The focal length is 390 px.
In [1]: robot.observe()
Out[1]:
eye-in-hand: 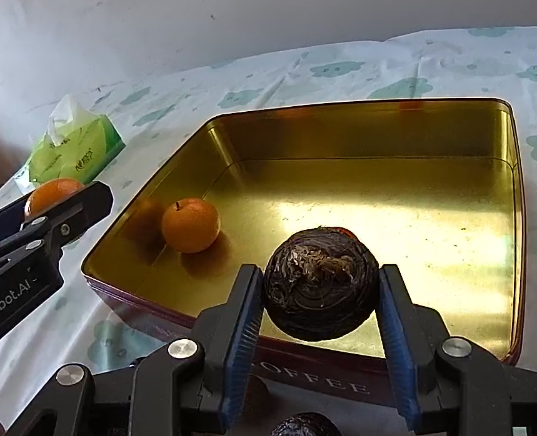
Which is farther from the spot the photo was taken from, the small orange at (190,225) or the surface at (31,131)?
The surface at (31,131) is the more distant one.

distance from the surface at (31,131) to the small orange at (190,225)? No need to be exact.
Roughly 1656 millimetres in a straight line.

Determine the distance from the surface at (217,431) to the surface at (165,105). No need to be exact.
About 542 millimetres apart.

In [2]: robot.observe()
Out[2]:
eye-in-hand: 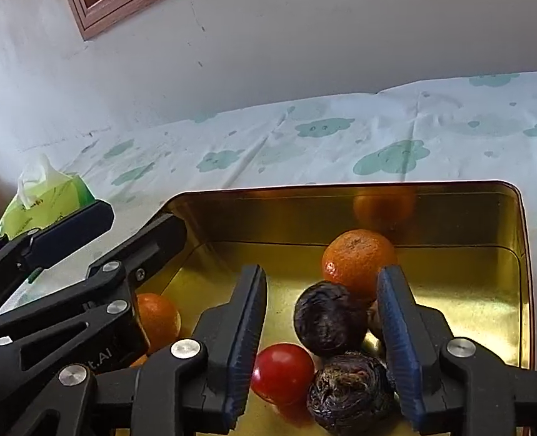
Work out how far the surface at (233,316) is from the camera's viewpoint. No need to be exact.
Somewhere near 98 millimetres.

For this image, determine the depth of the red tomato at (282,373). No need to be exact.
Around 163 millimetres.

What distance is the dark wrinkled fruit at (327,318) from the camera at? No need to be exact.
177 millimetres from the camera.

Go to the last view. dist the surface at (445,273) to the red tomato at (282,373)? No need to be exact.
106 millimetres

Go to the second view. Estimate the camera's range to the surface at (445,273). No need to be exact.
The camera is 197 millimetres from the surface at (445,273).

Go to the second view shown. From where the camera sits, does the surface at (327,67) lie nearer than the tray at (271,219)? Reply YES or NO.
NO

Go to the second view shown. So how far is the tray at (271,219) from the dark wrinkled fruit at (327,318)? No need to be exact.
Approximately 98 millimetres.

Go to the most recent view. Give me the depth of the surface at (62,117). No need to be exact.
About 1066 millimetres from the camera.

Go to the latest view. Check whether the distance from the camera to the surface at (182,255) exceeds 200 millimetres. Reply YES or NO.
YES

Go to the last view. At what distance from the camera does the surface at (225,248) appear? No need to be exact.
Maybe 293 millimetres.

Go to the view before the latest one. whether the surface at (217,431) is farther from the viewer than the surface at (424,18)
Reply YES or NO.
NO

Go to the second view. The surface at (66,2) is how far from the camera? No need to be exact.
It's about 761 millimetres away.

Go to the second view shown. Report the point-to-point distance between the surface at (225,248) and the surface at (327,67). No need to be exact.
Looks like 415 millimetres.

